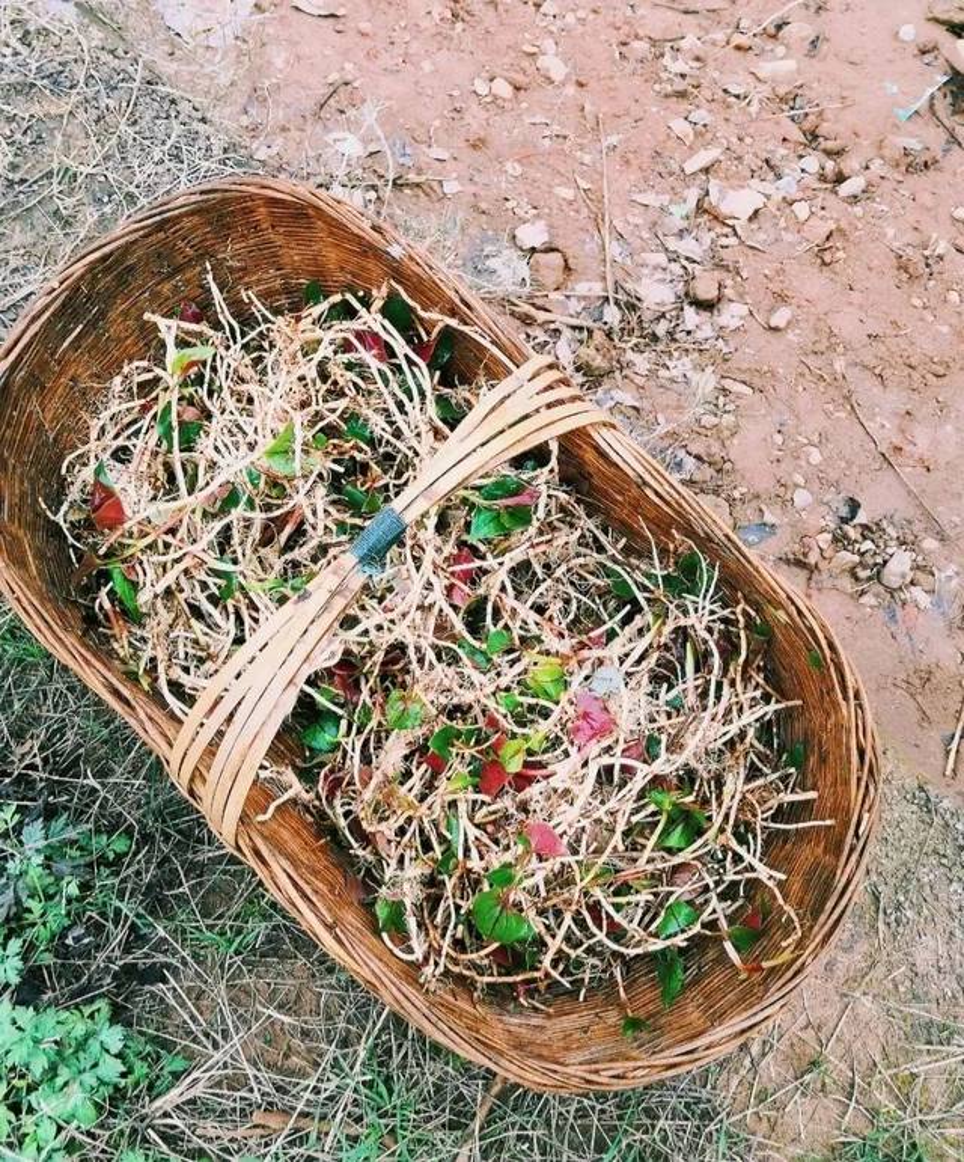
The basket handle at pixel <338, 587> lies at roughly 0.859 meters from the camera.
